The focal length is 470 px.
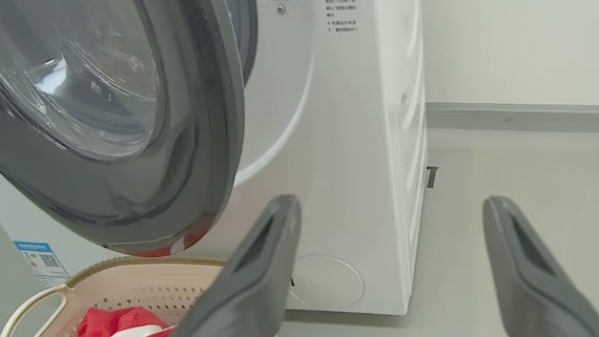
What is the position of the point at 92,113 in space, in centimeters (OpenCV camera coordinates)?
(-23.5, -6.3, 58.4)

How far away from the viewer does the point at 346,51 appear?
435 millimetres

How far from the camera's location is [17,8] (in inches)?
21.71

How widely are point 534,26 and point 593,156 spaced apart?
295 mm

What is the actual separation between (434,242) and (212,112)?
542mm

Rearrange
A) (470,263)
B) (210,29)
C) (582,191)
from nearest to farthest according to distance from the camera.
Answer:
(210,29) → (470,263) → (582,191)

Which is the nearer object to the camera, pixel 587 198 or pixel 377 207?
pixel 377 207

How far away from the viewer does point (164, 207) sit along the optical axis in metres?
0.438

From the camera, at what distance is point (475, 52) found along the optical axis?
94.9 centimetres

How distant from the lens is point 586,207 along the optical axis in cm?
77.1

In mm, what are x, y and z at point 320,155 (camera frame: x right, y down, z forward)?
(21, -15, 502)

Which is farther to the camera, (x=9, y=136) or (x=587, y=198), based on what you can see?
(x=587, y=198)

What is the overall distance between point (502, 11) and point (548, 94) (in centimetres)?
20.7

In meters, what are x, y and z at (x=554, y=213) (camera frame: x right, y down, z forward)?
(0.449, 0.076, 0.773)

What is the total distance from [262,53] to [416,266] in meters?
0.422

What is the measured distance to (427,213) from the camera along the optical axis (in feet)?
2.738

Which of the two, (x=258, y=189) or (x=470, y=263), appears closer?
(x=258, y=189)

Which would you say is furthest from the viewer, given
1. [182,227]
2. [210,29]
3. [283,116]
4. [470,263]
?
[470,263]

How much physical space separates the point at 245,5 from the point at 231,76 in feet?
0.545

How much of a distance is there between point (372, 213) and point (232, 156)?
22.4 centimetres

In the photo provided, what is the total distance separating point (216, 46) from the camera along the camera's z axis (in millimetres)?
307

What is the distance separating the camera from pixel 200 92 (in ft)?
1.057

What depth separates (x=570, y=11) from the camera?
844 millimetres
